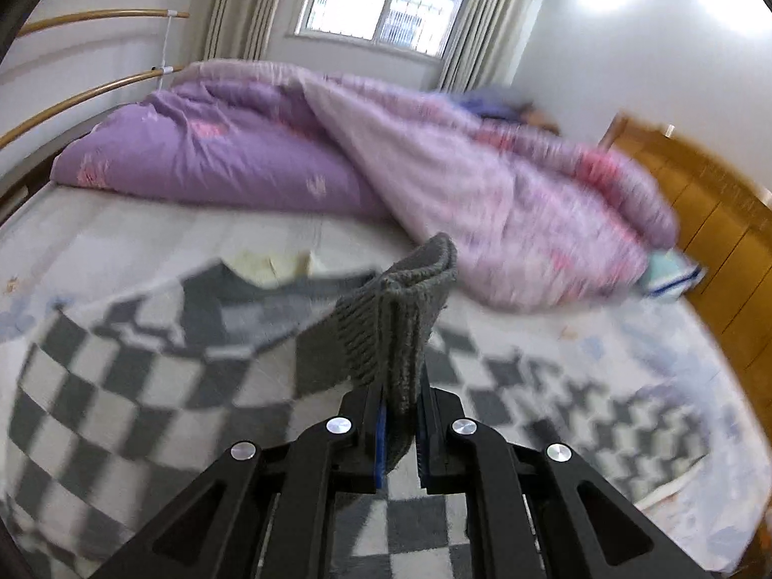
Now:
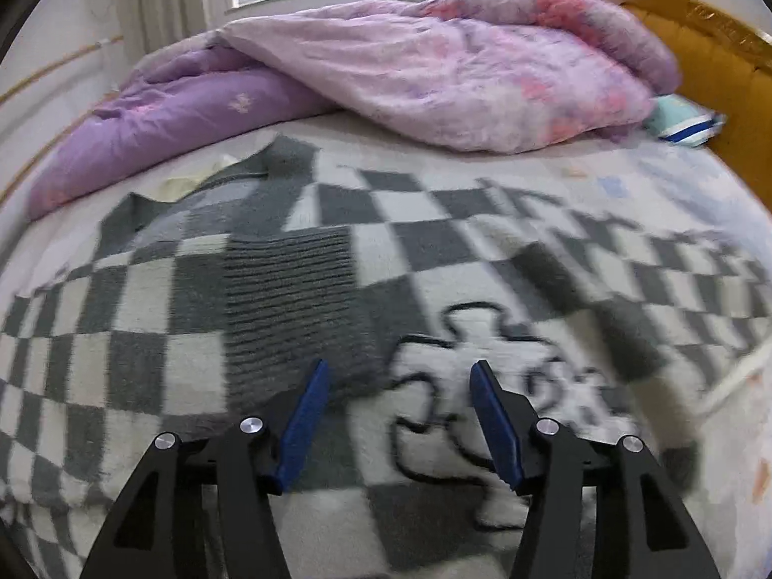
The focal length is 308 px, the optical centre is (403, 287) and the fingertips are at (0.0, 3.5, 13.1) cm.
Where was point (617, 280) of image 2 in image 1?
[584, 435]
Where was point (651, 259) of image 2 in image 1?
[609, 418]
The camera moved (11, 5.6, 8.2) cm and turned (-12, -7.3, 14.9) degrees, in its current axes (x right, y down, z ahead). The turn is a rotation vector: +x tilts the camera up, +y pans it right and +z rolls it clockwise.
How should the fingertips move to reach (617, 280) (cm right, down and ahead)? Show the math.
Match in image 1: (584, 435)
Lens distortion: too large to triangulate
Depth by eye: about 20.3 cm
Right of the camera: about 17.2 cm
Down from the camera: about -0.5 cm
From the fingertips = (right, down, depth) - fingertips = (17.2, -0.5, 20.3) - (0.0, 3.5, 13.1) = (17.2, -4.0, 7.2) cm
Between the fingers? no
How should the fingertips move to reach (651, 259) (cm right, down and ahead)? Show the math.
Match in image 1: (609, 418)
Lens distortion: too large to triangulate
Depth by eye: about 22.6 cm
Right of the camera: about 24.1 cm
Down from the camera: about -2.7 cm
From the fingertips = (right, down, depth) - fingertips = (24.1, -2.7, 22.6) - (0.0, 3.5, 13.1) = (24.1, -6.2, 9.5) cm
Between the fingers? no
